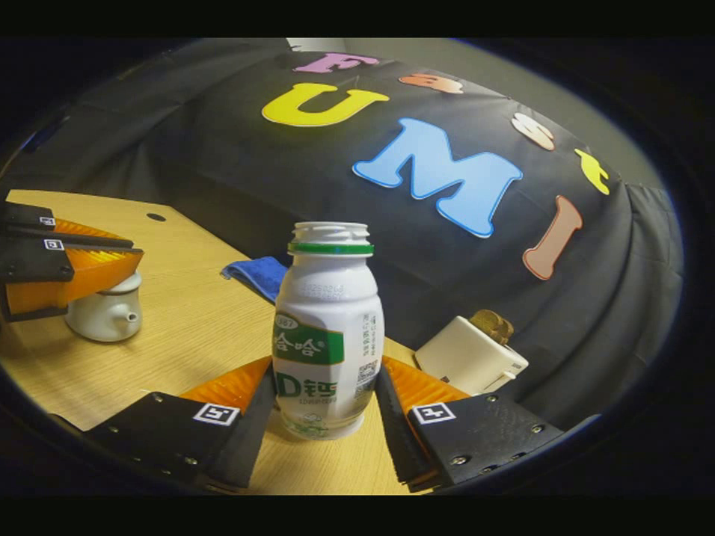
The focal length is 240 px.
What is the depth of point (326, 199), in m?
0.524
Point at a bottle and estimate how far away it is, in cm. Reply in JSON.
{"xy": [327, 325], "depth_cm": 9.6}
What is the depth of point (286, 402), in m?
0.113
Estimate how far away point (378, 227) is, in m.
0.505
